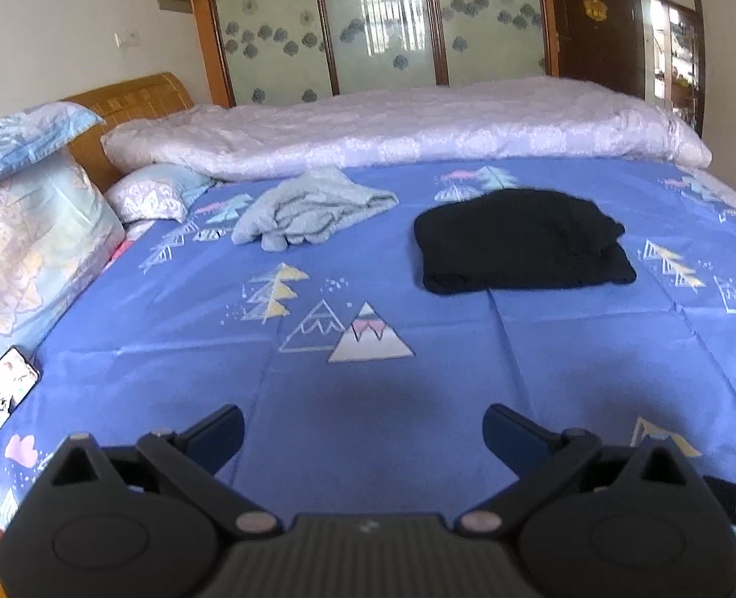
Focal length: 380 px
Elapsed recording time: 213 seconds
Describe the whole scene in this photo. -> A robot gripper faces a bed in a bedroom, where a couple of cloth items lie on a patterned sheet. Pillows sit on the left and bulky bedding lies along the far side. Behind the bed are tall panels with a leafy or floral design and a dark door.
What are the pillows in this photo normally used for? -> Resting the head while sleeping
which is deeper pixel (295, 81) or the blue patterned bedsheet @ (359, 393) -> Pixel (295, 81).
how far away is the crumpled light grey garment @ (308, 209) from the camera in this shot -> Approx. 58.2 centimeters.
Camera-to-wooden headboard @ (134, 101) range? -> Approx. 116.7 centimeters.
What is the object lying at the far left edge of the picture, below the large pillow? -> It looks like a mobile phone.
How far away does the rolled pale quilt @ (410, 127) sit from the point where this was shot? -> Approx. 94.0 centimeters.
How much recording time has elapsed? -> The elapsed recording time is 213 seconds.
